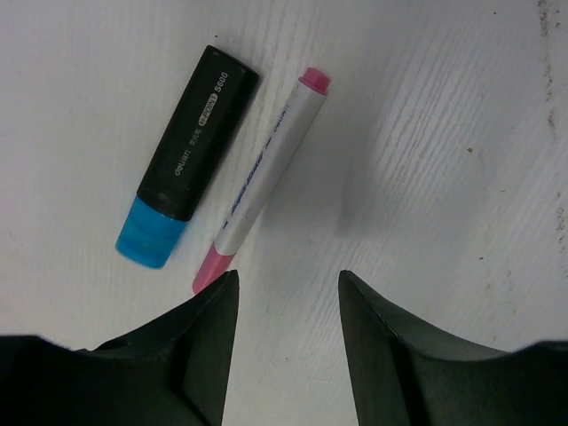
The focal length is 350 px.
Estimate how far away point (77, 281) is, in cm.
19.7
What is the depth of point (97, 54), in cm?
15.1
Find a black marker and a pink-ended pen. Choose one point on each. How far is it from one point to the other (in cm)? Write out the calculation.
Black marker: at (200, 124), depth ≈ 14.4 cm
Pink-ended pen: at (266, 177), depth ≈ 15.7 cm
Offset in the image plane ≈ 3.4 cm
Depth offset = 15.7 - 14.4 = 1.3 cm
Distance = √(offset in the image plane² + depth offset²) = √(3.4² + 1.3²) = 3.6 cm
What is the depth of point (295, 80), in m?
0.15
